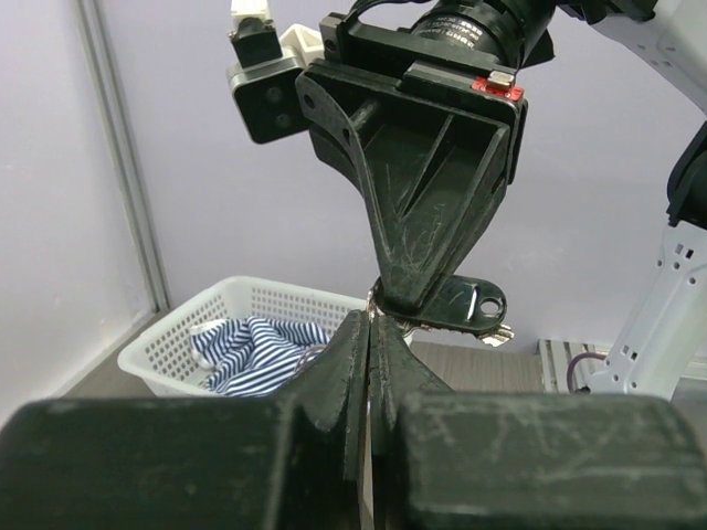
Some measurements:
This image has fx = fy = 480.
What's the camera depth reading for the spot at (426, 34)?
Close to 8.5 inches.
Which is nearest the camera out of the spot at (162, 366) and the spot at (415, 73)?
The spot at (415, 73) is closest.
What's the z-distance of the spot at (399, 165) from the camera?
I'd estimate 7.8 inches.
